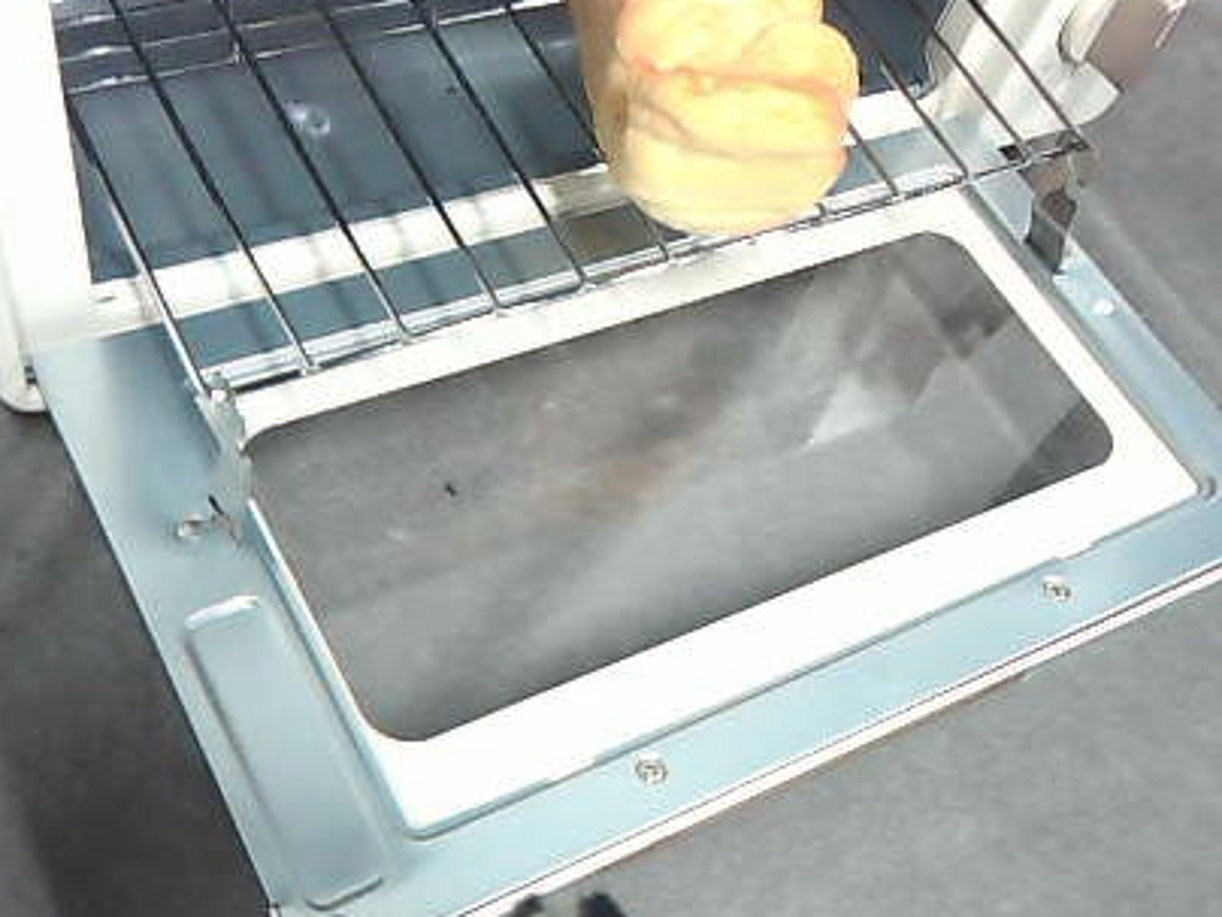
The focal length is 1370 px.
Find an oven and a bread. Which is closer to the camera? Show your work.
Oven: at (542, 519), depth ≈ 37.3 cm
Bread: at (718, 77), depth ≈ 30.0 cm
Compare the depths: 30.0 < 37.3
Closer to the camera: bread
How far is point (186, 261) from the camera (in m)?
0.322
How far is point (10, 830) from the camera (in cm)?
30.4
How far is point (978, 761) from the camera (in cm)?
36.6
